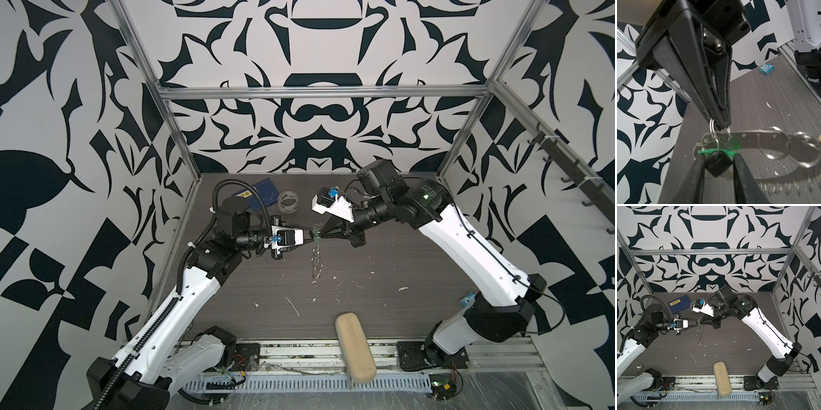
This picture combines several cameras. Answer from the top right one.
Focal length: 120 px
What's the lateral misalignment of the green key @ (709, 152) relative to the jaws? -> 0.6 centimetres to the left
